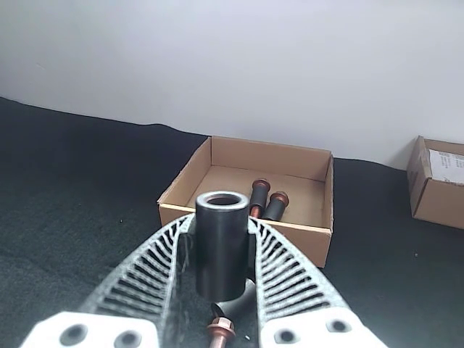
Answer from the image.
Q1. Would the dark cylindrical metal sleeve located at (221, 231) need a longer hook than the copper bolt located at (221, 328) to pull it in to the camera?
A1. no

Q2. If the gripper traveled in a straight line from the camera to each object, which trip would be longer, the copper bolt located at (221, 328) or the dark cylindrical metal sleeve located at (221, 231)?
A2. the copper bolt

